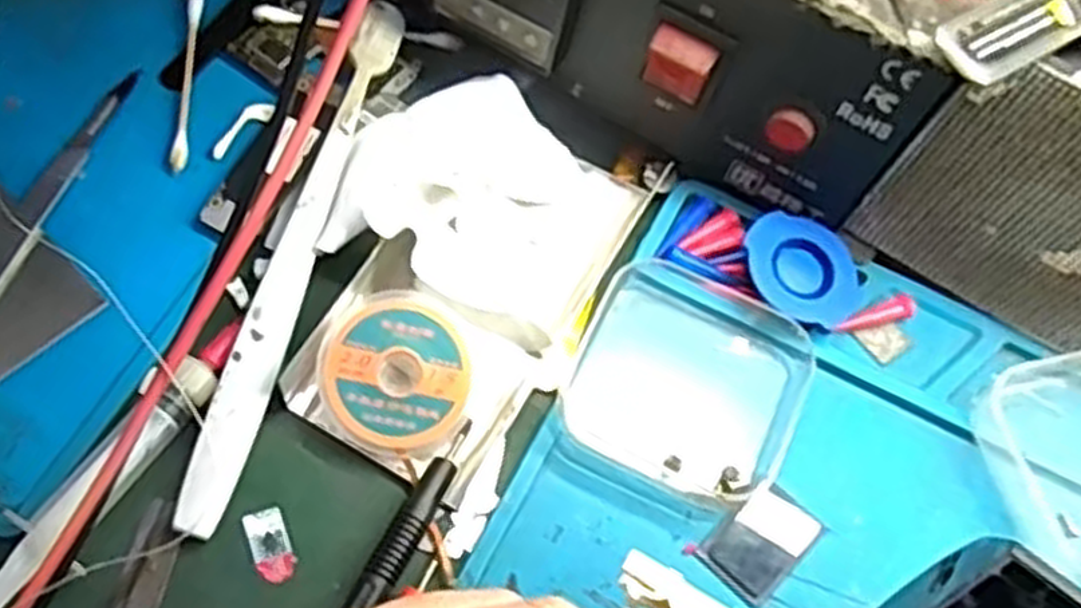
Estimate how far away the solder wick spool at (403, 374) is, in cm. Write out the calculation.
Opposite edges: (395, 291), (396, 456)
Actual size ~ 4.7 cm
Size in pixels = sqrt((396 - 395)**2 + (456 - 291)**2) = 165 px
Focal length ~ 1000 px
Distance = focal length * actual size / size in pixels = 1000 * 4.7 / 165 = 28.5 cm
